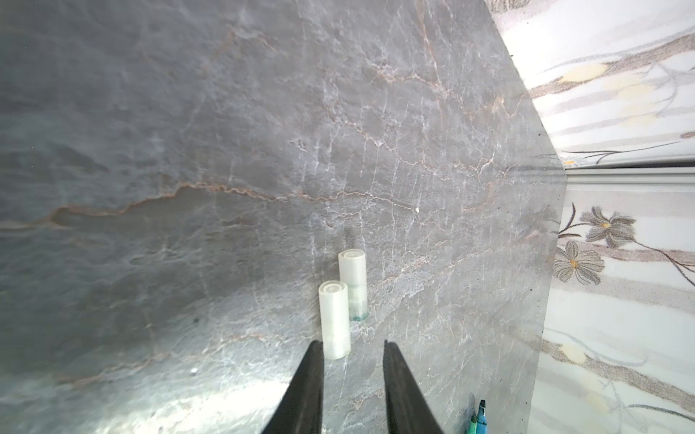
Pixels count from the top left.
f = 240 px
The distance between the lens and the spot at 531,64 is 0.339 m.
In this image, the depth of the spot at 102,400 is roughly 0.080 m.
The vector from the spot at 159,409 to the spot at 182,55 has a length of 0.121 m.
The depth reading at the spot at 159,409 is 0.091 m.
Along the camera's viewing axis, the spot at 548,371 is 0.622 m out.
